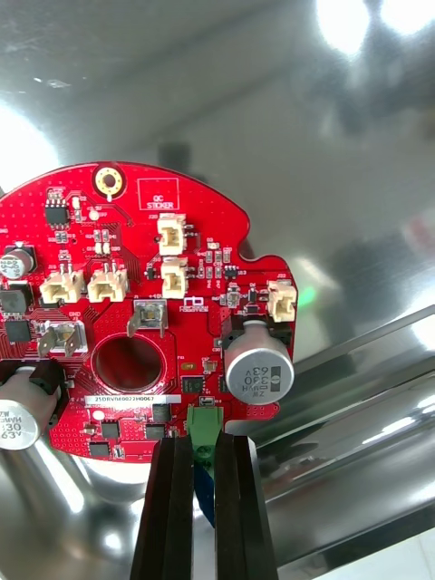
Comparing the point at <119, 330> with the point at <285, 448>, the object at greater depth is the point at <285, 448>.
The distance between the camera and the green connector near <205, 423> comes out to 4 inches.
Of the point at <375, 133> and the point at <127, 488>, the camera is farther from the point at <127, 488>.
